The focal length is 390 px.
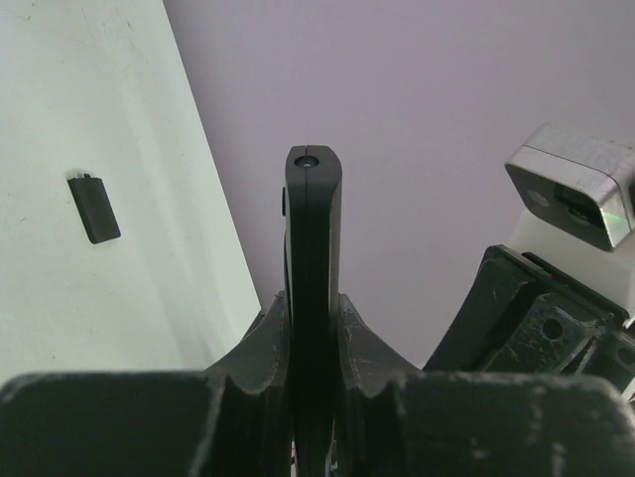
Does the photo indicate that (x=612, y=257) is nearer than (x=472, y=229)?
Yes

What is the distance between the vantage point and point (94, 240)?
1.064ft

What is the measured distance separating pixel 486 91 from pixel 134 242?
25.63 inches

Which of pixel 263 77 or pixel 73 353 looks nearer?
pixel 73 353

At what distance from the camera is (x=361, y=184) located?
753 mm

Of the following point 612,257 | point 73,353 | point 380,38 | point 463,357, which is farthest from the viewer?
point 380,38

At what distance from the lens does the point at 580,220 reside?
0.145m

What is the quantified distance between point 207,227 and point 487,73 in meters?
0.568

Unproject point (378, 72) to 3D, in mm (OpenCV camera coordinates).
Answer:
(107, -313, 714)

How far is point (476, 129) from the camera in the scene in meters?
0.723

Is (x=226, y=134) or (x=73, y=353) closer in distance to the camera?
(x=73, y=353)

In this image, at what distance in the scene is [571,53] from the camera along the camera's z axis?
2.262 feet

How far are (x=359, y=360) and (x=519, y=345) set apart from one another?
4.08 inches

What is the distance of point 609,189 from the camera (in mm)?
126

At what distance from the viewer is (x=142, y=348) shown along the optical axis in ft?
1.156

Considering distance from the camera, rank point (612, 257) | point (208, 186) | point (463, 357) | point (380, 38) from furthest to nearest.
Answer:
point (380, 38) > point (208, 186) > point (463, 357) > point (612, 257)

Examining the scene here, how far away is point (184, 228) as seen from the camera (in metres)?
0.505

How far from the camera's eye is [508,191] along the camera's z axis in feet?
2.428

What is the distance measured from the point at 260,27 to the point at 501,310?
719mm

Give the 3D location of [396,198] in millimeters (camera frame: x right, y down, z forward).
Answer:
(147, -84, 754)

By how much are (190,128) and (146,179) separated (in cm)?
20.9

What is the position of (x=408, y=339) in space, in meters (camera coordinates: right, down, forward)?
(0.182, 0.203, 0.805)

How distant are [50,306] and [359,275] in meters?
0.586
